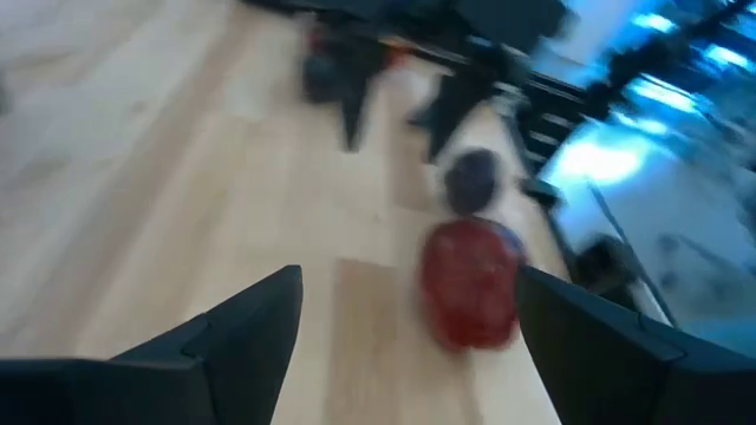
[request] Left or right: which way must the jaws travel to line up with the apple @ (474,283)? Tell me briefly.
[reply] Right, as far as I can tell.
[request] What forward distance along the gripper's pointing direction separates the fingertips from the apple @ (474,283)? Tell me briefly.
[reply] Around 0.121 metres to go.
